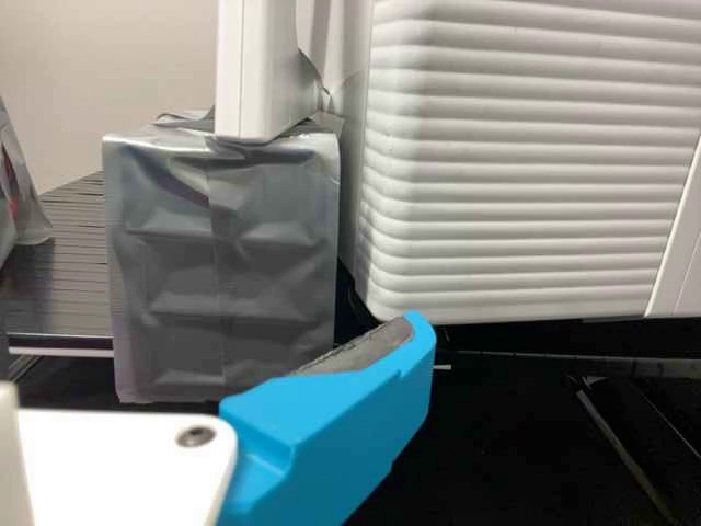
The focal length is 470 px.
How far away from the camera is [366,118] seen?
0.195 m

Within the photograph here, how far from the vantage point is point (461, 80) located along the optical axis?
16.5cm

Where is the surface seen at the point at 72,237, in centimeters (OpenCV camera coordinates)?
(-25.1, -2.4, 43.7)

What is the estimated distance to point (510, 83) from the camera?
168 millimetres

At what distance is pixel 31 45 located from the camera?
2.895 feet

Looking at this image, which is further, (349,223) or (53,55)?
(53,55)

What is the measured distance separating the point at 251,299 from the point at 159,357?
0.166 feet

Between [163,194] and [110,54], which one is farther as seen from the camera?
[110,54]

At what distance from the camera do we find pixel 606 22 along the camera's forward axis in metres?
0.165

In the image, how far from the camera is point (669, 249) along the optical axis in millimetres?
205

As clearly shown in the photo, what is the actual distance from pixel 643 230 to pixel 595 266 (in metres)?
0.024

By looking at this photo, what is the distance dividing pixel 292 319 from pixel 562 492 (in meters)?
0.370

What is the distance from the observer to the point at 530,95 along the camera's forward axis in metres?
0.171

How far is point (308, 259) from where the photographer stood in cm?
19.6

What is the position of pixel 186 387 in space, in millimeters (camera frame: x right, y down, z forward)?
(-74, 56, 219)

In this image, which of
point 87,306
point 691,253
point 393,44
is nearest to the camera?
point 393,44

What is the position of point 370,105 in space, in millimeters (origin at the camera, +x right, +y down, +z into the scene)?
(8, -63, 190)

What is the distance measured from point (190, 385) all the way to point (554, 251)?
0.555 ft

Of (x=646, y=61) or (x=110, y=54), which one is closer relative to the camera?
(x=646, y=61)

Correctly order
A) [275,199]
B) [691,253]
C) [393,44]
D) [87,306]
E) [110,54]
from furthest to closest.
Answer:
[110,54]
[87,306]
[691,253]
[275,199]
[393,44]

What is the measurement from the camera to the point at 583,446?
490 mm

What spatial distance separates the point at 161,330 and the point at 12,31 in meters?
0.970

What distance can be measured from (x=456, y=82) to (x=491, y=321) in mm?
99
